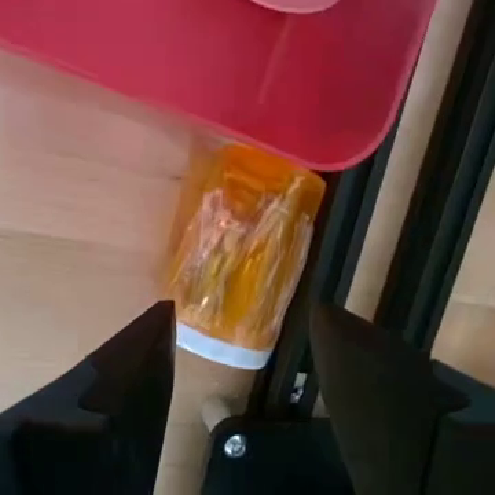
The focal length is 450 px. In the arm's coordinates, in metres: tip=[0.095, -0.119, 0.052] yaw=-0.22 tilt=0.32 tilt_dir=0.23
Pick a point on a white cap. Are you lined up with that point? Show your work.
White cap: at (220, 352)
Where the gripper would land: (195, 266)
Gap right in the image ≈ 0.007 m
Gap up in the image ≈ -0.030 m
Image right, in the arm's axes = (cos(yaw), sin(yaw)) = (cos(-0.22), sin(-0.22)) = (0.976, -0.218)
Image up, in the arm's axes = (-sin(yaw), cos(yaw)) = (0.218, 0.976)
Move = gap right * image right + gap up * image up = 0.007 * (0.976, -0.218) + (-0.030) * (0.218, 0.976) = (0.000, -0.031) m
Target = tip + move = (0.095, -0.119) + (0.000, -0.031) = (0.095, -0.150) m
Length of the move = sqrt(0.000^2 + (-0.031)^2) = 0.031 m
Lined up (within 0.02 m)? 0.031 >= 0.02, so no
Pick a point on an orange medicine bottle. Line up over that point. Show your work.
Orange medicine bottle: at (241, 257)
Where the gripper would land: (195, 266)
Gap right in the image ≈ 0.016 m
Gap up in the image ≈ 0.003 m
Image right, in the arm's axes = (cos(yaw), sin(yaw)) = (cos(-0.22), sin(-0.22)) = (0.976, -0.218)
Image up, in the arm's axes = (-sin(yaw), cos(yaw)) = (0.218, 0.976)
Move = gap right * image right + gap up * image up = 0.016 * (0.976, -0.218) + 0.003 * (0.218, 0.976) = (0.016, -0.001) m
Target = tip + move = (0.095, -0.119) + (0.016, -0.001) = (0.111, -0.120) m
Length of the move = sqrt(0.016^2 + (-0.001)^2) = 0.016 m
Already lined up (within 0.02 m)? 0.016 < 0.02, so yes
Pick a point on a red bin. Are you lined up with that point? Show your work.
Red bin: at (223, 62)
Where the gripper would land: (195, 266)
Gap right in the image ≈ 0.014 m
Gap up in the image ≈ 0.072 m
Image right, in the arm's axes = (cos(yaw), sin(yaw)) = (cos(-0.22), sin(-0.22)) = (0.976, -0.218)
Image up, in the arm's axes = (-sin(yaw), cos(yaw)) = (0.218, 0.976)
Move = gap right * image right + gap up * image up = 0.014 * (0.976, -0.218) + 0.072 * (0.218, 0.976) = (0.029, 0.067) m
Target = tip + move = (0.095, -0.119) + (0.029, 0.067) = (0.124, -0.052) m
Length of the move = sqrt(0.029^2 + 0.067^2) = 0.073 m
Lined up (within 0.02 m)? 0.073 >= 0.02, so no
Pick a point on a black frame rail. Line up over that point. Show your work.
Black frame rail: at (429, 206)
Where the gripper would land: (195, 266)
Gap right in the image ≈ 0.107 m
Gap up in the image ≈ 0.018 m
Image right, in the arm's axes = (cos(yaw), sin(yaw)) = (cos(-0.22), sin(-0.22)) = (0.976, -0.218)
Image up, in the arm's axes = (-sin(yaw), cos(yaw)) = (0.218, 0.976)
Move = gap right * image right + gap up * image up = 0.107 * (0.976, -0.218) + 0.018 * (0.218, 0.976) = (0.108, -0.006) m
Target = tip + move = (0.095, -0.119) + (0.108, -0.006) = (0.203, -0.125) m
Length of the move = sqrt(0.108^2 + (-0.006)^2) = 0.108 m
Already lined up (within 0.02 m)? 0.108 >= 0.02, so no
